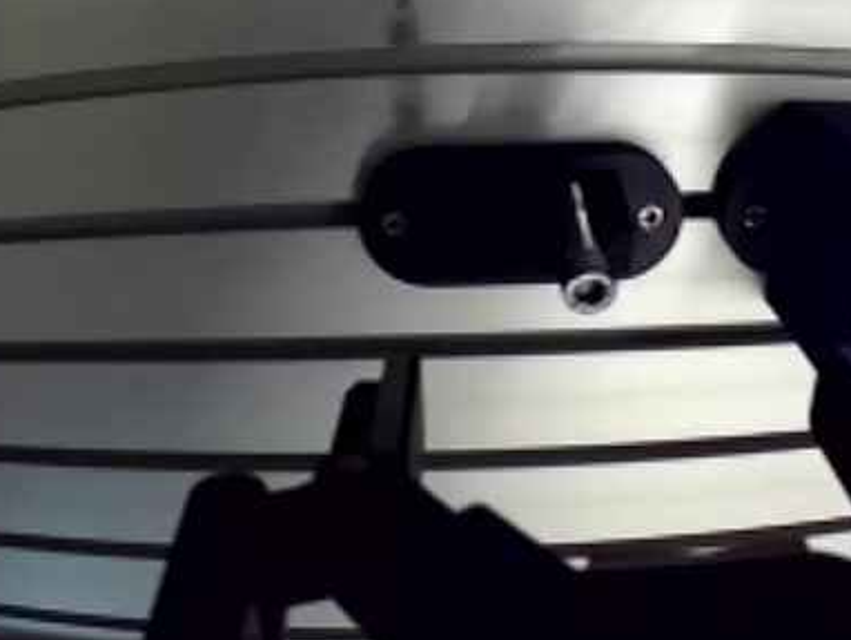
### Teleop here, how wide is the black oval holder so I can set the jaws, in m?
0.045

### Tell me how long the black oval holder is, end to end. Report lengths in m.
0.104

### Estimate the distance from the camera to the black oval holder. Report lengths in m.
0.264

